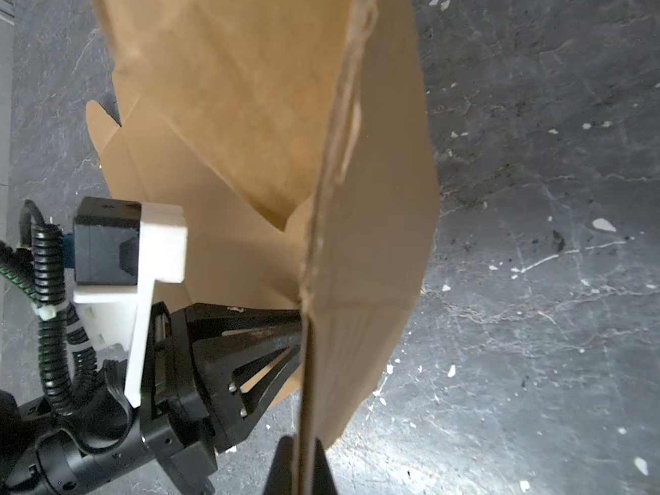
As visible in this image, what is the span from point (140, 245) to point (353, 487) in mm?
198

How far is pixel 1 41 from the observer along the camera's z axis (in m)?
0.549

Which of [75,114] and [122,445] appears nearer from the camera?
[122,445]

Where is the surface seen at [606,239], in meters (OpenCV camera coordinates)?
(0.132, -0.003, 0.175)

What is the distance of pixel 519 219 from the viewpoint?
191 mm

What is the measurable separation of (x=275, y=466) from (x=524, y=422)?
162 millimetres

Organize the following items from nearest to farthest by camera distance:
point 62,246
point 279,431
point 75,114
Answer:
point 62,246 → point 279,431 → point 75,114

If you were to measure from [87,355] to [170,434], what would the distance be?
0.055m

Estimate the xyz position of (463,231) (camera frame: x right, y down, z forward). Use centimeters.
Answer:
(7.6, -0.8, 20.3)

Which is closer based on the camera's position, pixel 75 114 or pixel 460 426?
pixel 460 426

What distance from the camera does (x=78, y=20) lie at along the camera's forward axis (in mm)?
407

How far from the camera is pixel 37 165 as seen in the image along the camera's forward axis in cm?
44.6

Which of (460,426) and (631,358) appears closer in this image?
(631,358)

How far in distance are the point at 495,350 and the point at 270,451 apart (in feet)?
0.581

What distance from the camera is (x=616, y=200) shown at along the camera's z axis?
0.175 metres

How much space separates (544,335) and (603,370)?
27 mm

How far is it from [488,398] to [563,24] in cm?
18.8

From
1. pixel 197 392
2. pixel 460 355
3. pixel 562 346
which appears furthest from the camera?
pixel 460 355

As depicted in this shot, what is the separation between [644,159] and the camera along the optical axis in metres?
0.171

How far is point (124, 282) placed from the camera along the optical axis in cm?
14.4

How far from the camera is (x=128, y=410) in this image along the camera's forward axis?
0.529 feet

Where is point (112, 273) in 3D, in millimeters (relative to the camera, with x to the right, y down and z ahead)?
(-96, 11, 141)

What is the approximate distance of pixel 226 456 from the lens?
0.273m
